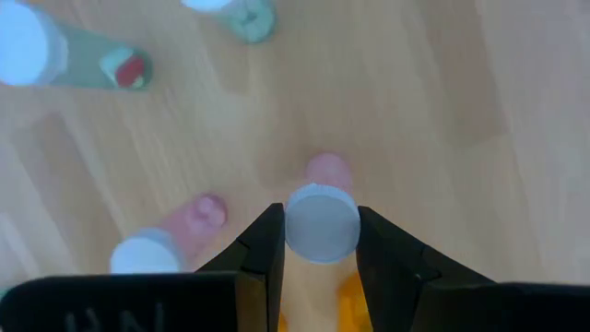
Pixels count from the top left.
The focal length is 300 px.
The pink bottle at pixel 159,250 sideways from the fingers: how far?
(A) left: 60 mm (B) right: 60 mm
(A)
